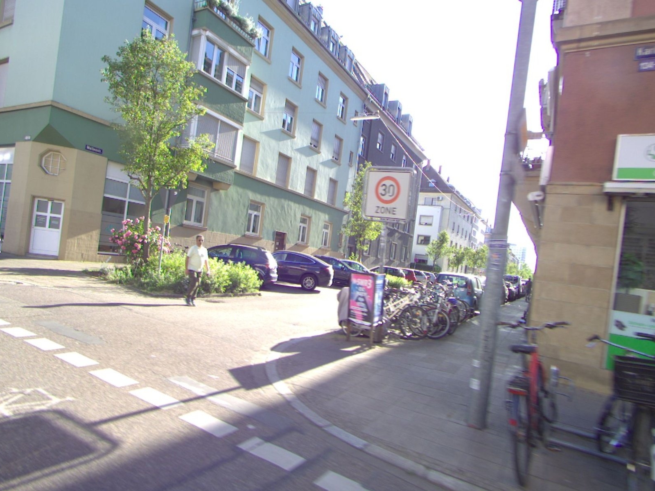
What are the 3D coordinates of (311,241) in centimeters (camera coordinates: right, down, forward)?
(-121, -27, 2956)

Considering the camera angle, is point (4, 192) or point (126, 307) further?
point (4, 192)

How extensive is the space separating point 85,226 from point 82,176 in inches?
70.3

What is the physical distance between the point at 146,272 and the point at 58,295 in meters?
4.43

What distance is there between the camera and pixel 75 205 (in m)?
14.4

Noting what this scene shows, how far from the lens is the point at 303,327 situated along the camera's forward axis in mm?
8694

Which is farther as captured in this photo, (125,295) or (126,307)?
(125,295)

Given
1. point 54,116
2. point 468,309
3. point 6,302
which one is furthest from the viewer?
point 54,116

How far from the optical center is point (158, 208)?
17583 mm

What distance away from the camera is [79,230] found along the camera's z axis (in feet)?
47.7

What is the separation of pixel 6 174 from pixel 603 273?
1897cm

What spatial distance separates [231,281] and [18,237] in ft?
26.6

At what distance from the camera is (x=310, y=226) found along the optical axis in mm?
29302

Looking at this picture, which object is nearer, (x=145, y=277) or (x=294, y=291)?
(x=145, y=277)

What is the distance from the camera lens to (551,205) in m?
6.26

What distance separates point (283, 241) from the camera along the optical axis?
26746 millimetres

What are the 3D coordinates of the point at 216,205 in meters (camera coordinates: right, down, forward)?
(-5.78, -1.99, 20.71)

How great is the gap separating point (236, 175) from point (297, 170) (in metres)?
6.10

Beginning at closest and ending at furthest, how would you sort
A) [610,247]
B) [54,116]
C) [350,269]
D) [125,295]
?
[610,247] → [125,295] → [54,116] → [350,269]

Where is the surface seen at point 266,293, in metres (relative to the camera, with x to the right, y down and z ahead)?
(-2.28, 1.72, 14.89)

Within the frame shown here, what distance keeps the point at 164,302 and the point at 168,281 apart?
1909 mm

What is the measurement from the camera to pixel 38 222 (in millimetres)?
14129

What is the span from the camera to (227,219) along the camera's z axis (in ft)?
70.7
